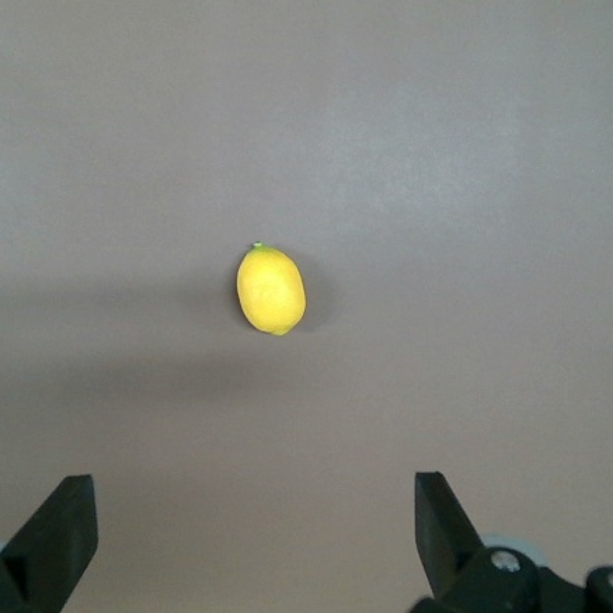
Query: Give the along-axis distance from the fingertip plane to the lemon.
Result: 35.5cm.
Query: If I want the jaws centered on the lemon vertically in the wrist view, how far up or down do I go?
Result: Up 2.2cm.
